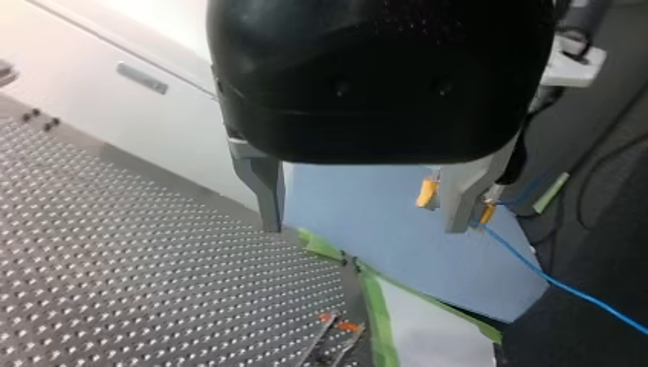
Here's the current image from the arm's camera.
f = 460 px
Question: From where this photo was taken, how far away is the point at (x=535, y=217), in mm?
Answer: around 1254 millimeters

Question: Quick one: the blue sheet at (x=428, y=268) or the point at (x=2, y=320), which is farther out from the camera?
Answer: the blue sheet at (x=428, y=268)

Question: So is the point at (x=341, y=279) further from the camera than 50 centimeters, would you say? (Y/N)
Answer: Y

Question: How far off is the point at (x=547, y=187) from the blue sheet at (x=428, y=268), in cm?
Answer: around 49.8 centimeters

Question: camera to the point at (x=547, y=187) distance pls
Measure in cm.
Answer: around 124.6 centimeters

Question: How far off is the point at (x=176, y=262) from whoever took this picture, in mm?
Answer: around 566 millimeters

